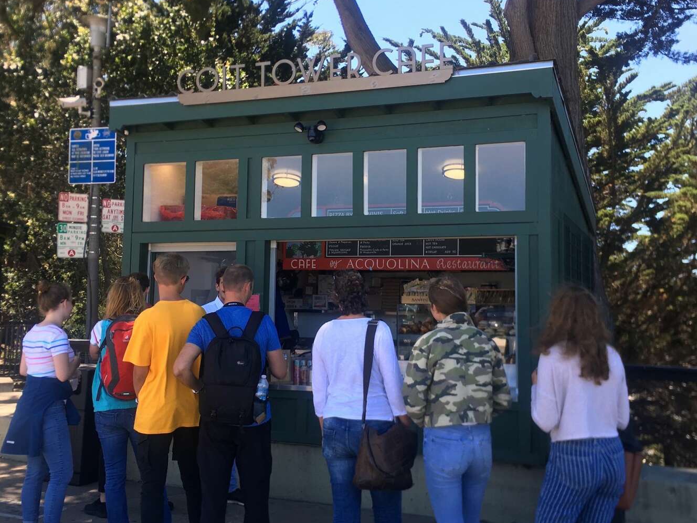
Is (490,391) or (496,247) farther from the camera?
(496,247)

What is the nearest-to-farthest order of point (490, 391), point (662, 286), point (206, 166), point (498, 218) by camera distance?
point (490, 391) < point (498, 218) < point (206, 166) < point (662, 286)

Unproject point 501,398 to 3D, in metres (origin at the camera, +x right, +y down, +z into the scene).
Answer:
(0.76, 0.68, 3.56)

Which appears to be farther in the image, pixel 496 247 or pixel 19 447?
pixel 496 247

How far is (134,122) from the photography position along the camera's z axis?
254 inches

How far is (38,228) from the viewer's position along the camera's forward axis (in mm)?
15391

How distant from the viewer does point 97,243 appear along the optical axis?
30.3ft

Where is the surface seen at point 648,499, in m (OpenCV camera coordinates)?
(2.05, 1.62, 4.90)

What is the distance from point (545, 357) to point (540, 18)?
8666mm

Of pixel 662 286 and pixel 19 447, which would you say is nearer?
pixel 19 447

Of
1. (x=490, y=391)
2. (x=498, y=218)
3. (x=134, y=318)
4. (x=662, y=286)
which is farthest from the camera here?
(x=662, y=286)

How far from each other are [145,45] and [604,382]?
13.4 m

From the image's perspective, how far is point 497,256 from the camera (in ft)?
19.9

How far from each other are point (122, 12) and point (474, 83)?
465 inches

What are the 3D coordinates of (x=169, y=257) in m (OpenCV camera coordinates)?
(-1.03, -0.02, 4.15)

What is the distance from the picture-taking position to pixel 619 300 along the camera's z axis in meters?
15.7

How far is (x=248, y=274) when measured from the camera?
3.97 metres

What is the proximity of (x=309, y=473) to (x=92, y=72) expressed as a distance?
1050cm

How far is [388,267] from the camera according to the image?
6525mm

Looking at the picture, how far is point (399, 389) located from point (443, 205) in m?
2.37

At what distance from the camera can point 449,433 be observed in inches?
135

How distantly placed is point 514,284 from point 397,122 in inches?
66.8

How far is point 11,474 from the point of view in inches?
262
